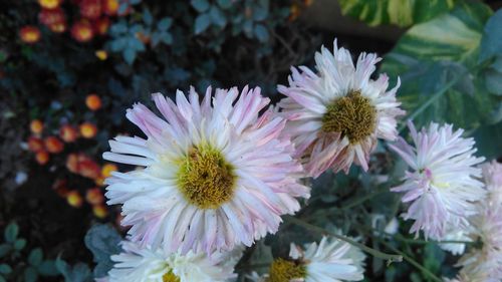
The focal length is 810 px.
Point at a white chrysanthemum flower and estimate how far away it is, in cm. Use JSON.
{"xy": [206, 172], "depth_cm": 30.6}
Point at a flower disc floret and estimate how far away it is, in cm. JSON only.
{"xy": [206, 178], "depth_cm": 30.5}
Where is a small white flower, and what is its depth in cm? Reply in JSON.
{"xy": [338, 110], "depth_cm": 32.4}
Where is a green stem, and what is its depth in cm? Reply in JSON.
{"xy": [347, 240], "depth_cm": 31.8}
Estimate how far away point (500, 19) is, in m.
0.457
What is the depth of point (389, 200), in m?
0.434
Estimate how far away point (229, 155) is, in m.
0.298
